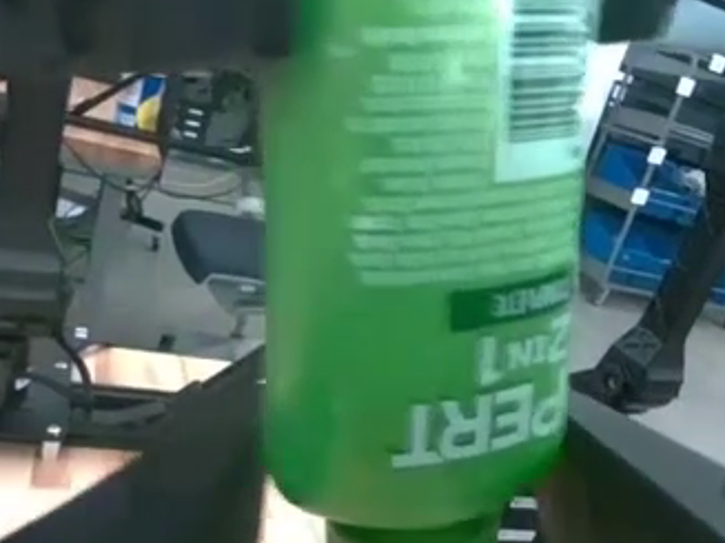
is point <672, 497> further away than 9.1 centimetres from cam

no

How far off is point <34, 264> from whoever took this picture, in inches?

20.9

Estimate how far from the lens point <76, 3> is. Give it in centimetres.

9.7

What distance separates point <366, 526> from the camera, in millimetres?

76

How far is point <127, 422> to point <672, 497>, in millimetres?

598

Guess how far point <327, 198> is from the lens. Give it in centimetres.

6.8

